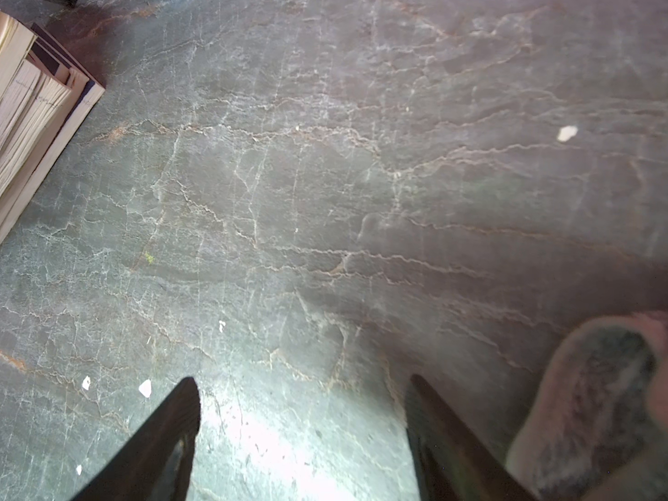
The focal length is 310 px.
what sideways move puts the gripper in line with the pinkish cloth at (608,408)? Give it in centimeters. Right: 10.8 cm.
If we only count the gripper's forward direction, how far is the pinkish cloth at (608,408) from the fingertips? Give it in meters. 0.008 m.
